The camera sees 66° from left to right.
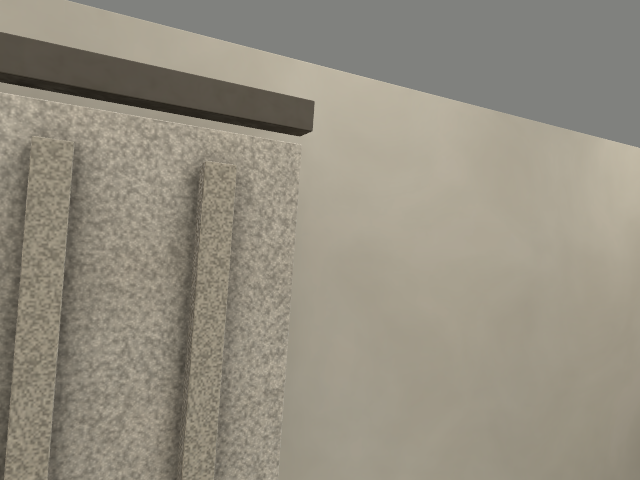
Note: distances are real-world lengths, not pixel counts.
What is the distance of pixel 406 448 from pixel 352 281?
393 mm

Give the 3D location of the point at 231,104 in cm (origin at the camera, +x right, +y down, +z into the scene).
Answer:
(-13.1, -20.0, 73.3)

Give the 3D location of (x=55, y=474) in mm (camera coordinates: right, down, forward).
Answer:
(-325, 289, 610)

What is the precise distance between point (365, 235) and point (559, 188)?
1.971ft

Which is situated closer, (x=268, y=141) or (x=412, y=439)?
(x=268, y=141)

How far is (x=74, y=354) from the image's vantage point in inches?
24.29

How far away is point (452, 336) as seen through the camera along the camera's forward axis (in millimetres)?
1127

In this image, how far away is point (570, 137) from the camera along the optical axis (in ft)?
4.25

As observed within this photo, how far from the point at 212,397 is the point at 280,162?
0.34 m

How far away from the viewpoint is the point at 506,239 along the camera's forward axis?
1.20m

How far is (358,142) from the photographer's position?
100.6 cm

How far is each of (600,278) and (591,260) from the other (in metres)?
0.06

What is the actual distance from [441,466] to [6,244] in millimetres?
978

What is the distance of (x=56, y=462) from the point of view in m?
0.61

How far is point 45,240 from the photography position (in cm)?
57.4

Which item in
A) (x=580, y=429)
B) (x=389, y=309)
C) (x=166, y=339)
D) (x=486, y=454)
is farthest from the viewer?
(x=580, y=429)

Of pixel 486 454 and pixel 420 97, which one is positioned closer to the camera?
pixel 420 97

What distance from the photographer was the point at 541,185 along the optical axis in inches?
49.22

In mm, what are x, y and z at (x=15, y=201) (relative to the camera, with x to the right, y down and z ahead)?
(-360, -46, 586)

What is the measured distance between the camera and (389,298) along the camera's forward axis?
104.7cm

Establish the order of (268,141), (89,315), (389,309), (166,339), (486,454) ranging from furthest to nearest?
(486,454), (389,309), (268,141), (166,339), (89,315)

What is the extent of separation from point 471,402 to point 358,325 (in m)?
0.37

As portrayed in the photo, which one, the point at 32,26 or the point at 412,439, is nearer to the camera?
the point at 32,26
